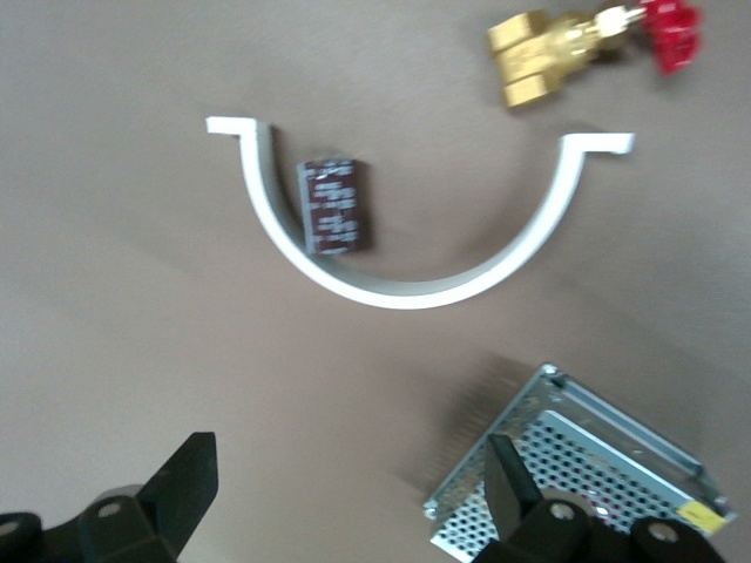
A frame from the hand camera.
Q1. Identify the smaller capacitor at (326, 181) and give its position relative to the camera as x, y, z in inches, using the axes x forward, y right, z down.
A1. 8.6, -1.0, -2.0

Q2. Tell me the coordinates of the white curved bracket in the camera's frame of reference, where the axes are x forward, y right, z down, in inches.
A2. 9.4, -0.3, 0.0

